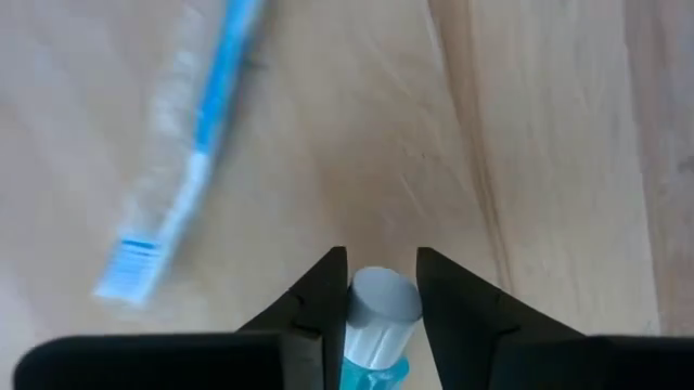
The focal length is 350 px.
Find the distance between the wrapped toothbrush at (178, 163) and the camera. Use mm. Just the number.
119
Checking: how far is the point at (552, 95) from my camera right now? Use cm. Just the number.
9.9
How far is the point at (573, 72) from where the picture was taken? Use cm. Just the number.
9.7
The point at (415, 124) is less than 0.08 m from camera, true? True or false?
false
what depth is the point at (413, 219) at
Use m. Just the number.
0.116
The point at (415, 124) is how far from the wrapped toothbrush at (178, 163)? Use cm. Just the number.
8.0
